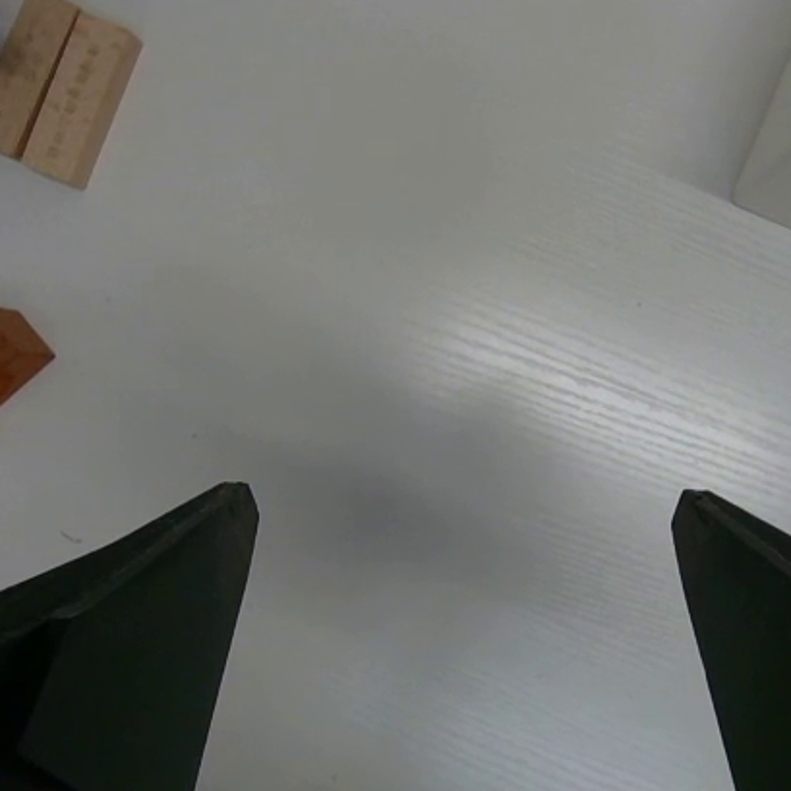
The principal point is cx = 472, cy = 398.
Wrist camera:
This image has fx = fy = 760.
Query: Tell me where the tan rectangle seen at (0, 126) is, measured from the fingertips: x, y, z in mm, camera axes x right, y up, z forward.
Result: (-211, 145, 193)
